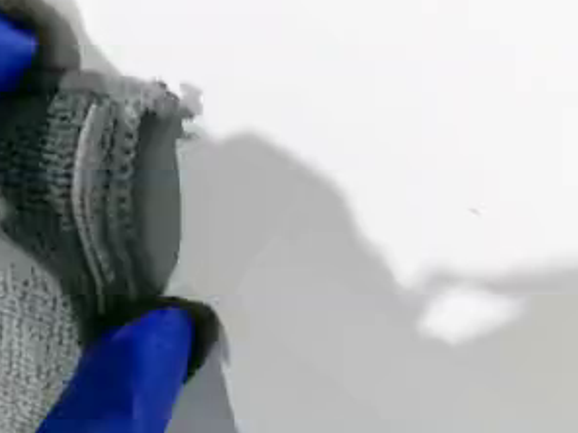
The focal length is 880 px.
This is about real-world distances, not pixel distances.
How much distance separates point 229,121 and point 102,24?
0.075 feet

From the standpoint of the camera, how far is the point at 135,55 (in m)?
0.125

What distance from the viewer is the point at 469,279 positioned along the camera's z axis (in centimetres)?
12.2

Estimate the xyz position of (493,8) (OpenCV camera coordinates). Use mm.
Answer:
(25, -25, 108)

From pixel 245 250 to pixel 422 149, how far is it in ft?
0.104

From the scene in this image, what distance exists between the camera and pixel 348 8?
0.375 ft

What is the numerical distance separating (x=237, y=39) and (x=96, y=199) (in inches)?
1.18

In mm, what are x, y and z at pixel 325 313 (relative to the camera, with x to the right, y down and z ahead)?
(5, 14, 132)

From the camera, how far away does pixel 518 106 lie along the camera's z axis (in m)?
0.111

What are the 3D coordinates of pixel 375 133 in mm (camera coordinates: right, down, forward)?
(12, -11, 119)

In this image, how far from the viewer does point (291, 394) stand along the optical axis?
13.9 cm

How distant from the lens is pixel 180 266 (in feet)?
0.451

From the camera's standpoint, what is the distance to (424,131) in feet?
0.382

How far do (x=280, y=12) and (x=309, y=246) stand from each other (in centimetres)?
3.4

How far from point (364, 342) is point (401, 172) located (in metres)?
0.027

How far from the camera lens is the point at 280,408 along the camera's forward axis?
14.1 cm

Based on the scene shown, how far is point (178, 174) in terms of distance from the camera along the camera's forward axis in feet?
0.431
